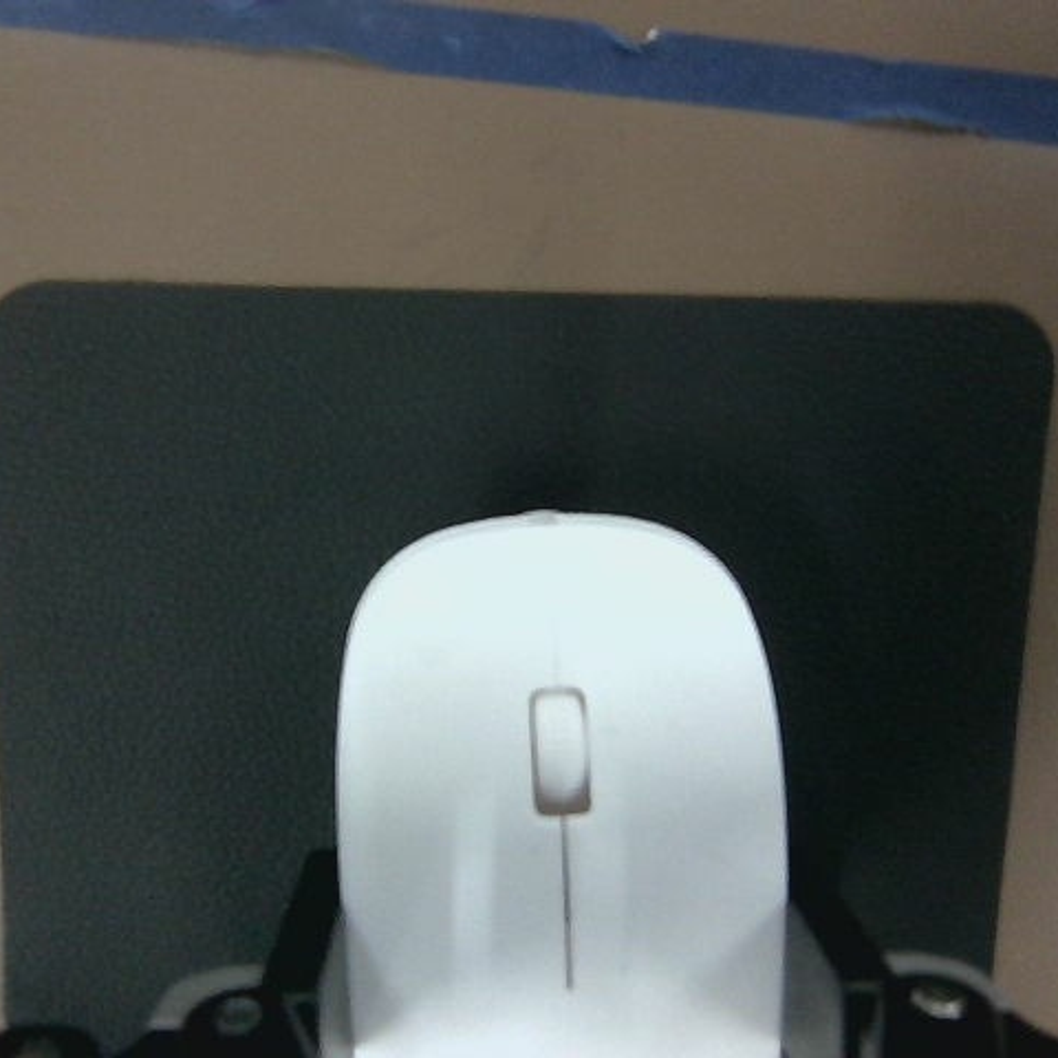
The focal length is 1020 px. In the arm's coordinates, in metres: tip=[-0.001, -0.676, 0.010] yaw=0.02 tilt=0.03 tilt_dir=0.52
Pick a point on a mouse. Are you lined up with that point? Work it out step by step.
Mouse: at (565, 814)
Where the gripper would land: (556, 905)
Error right in the picture ≈ -0.001 m
Error up in the picture ≈ 0.023 m
Picture right, in the arm's axes = (cos(yaw), sin(yaw)) = (cos(0.02), sin(0.02)) = (1.000, 0.020)
Picture up, in the arm's axes = (-sin(yaw), cos(yaw)) = (-0.020, 1.000)
Move = error right * picture right + error up * picture up = -0.001 * (1.000, 0.020) + 0.023 * (-0.020, 1.000) = (-0.001, 0.023) m
New position = tip + move = (-0.001, -0.676) + (-0.001, 0.023) = (-0.002, -0.653) m
Length of the move = sqrt((-0.001)^2 + 0.023^2) = 0.023 m
Lined up (within 0.02 m)? 0.023 >= 0.02, so no
